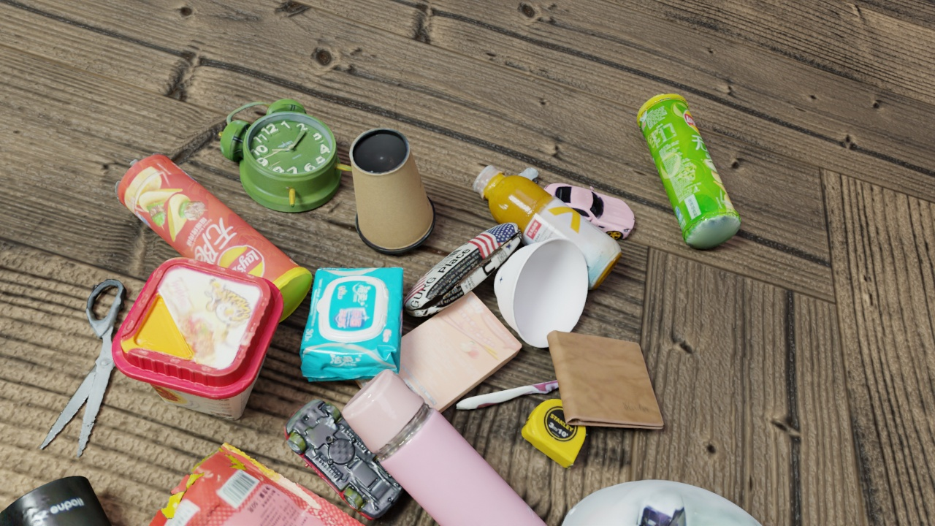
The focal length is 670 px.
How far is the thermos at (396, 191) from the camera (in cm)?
72.6
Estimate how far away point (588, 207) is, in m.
0.816
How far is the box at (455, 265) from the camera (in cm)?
73.1
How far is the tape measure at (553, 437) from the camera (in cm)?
66.3
